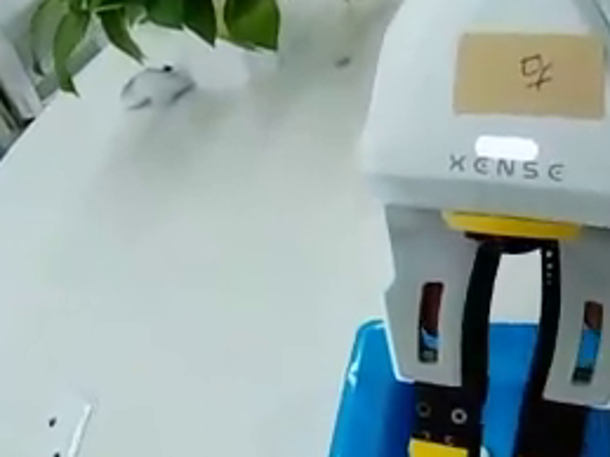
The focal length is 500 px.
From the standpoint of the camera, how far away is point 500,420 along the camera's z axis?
0.228 meters

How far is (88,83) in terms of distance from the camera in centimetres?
88.4

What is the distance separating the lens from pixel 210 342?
13.46 inches

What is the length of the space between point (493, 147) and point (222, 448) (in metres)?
0.266

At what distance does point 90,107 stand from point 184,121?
1.000ft

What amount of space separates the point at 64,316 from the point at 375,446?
1.087 ft

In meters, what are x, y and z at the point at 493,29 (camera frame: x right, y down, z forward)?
(0.032, -0.037, 0.081)

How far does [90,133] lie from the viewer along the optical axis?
69.5 centimetres

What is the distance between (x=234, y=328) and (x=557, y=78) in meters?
0.300

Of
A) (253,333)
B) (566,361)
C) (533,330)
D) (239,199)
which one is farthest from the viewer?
(239,199)

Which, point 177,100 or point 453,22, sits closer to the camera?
point 453,22

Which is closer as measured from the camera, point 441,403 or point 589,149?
point 589,149

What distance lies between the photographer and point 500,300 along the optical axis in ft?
0.915

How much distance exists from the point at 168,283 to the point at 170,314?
0.033 m

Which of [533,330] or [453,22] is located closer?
[453,22]

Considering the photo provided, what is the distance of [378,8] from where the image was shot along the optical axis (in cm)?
64.1

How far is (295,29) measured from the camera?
0.675 m

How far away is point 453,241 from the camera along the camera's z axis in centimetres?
14.6

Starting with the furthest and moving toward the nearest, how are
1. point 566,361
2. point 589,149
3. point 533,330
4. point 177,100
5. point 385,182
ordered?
point 177,100 → point 533,330 → point 566,361 → point 385,182 → point 589,149

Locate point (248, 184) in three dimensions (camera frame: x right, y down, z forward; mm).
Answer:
(-52, -39, 448)

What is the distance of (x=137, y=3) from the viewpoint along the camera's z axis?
434 mm

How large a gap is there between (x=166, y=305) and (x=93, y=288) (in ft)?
0.347

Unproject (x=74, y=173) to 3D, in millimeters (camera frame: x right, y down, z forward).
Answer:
(-321, -75, 623)
